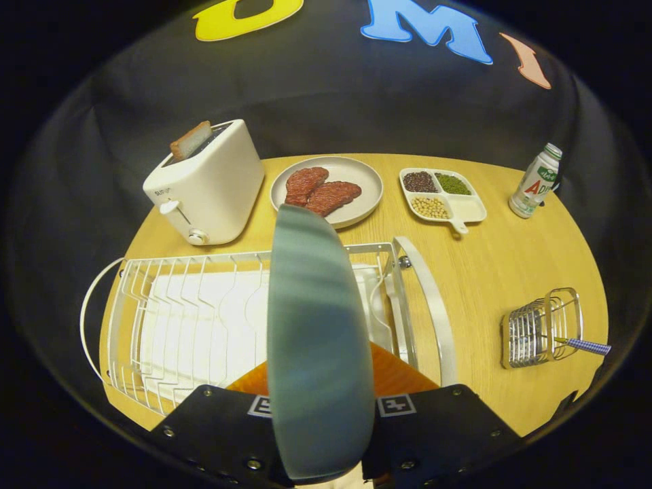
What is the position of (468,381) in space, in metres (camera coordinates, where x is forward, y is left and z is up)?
(0.174, -0.168, -0.186)

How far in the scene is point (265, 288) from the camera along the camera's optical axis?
289mm

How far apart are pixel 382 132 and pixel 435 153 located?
6.55 inches

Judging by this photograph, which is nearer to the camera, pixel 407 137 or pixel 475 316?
pixel 475 316

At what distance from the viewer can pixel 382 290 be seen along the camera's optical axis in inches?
10.69

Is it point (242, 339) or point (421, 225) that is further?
point (421, 225)

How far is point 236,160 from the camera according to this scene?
329mm

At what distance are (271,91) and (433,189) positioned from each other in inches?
17.57

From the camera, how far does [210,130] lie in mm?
324

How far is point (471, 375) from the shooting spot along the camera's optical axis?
17.8 cm

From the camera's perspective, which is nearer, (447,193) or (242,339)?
(242,339)

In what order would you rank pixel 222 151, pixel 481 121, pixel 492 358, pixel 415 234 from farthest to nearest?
1. pixel 481 121
2. pixel 415 234
3. pixel 222 151
4. pixel 492 358

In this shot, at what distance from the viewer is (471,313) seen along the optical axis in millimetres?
236

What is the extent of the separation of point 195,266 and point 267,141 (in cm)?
40.1

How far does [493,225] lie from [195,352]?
552mm

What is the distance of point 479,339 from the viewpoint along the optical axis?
208 mm

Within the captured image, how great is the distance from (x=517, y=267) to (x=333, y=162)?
1.436ft

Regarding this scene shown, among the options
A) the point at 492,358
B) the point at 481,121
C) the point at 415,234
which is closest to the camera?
the point at 492,358

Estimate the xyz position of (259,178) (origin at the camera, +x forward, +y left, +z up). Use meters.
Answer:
(0.432, 0.140, 0.157)

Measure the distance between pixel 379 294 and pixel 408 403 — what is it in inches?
8.30

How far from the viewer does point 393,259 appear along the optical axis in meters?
0.211

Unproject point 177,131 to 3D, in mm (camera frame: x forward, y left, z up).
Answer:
(441, 423, 370)

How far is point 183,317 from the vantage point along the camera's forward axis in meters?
0.268
